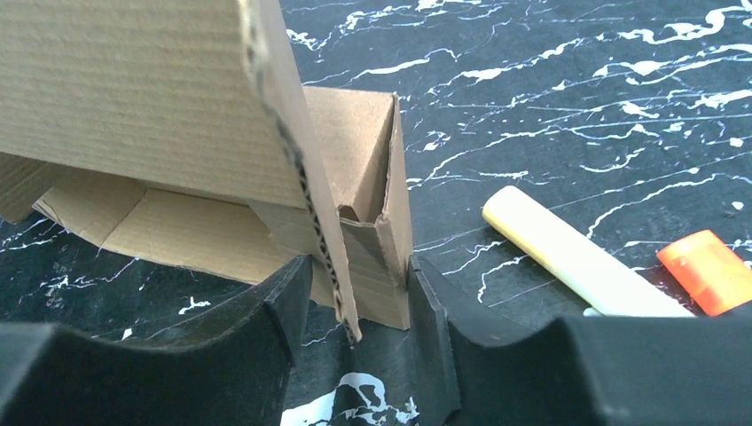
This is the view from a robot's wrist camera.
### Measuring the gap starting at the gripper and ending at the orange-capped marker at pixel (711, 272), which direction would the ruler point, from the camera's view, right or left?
right

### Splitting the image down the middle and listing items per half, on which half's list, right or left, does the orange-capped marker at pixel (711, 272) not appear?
left

